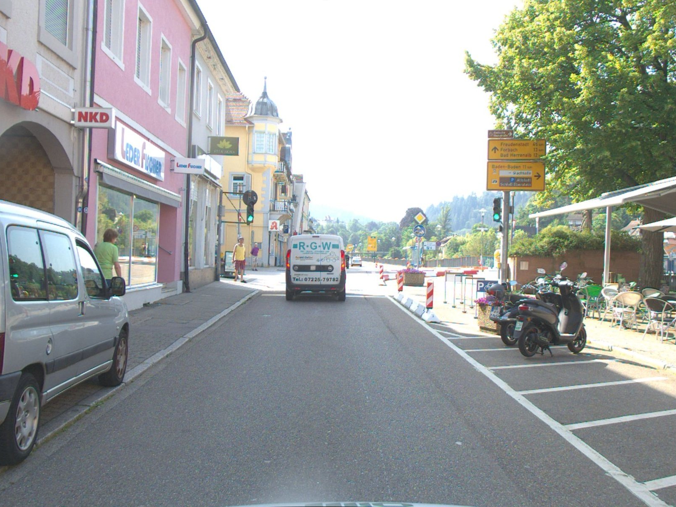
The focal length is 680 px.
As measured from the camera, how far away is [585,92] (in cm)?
1879

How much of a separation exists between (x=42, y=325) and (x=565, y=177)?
85.1ft

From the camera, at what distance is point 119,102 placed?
44.1ft

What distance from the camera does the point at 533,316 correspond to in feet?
32.6

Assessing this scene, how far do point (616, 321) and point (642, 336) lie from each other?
309 centimetres

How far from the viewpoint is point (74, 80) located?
36.2 ft

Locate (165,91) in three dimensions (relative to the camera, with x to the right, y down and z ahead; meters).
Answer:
(-4.50, -4.05, 17.71)

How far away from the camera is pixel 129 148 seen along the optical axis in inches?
541

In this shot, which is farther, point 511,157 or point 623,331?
point 511,157

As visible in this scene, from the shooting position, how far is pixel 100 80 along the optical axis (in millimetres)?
12223

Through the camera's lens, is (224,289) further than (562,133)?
Yes

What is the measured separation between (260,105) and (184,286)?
111ft

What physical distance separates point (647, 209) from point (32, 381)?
896 inches

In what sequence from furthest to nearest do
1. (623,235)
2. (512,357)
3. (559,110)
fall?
(623,235), (559,110), (512,357)

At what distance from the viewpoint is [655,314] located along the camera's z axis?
15211 millimetres

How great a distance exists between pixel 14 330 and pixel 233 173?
48831mm

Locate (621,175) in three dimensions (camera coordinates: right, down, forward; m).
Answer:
(9.81, -2.58, 23.80)

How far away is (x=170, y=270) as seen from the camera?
63.6 feet

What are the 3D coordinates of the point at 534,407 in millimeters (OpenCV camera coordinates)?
(1955, 1458, 6849)

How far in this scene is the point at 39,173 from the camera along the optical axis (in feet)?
36.5

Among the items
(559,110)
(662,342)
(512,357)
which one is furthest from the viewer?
(559,110)

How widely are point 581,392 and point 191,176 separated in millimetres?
15670

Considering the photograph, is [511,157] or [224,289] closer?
[224,289]
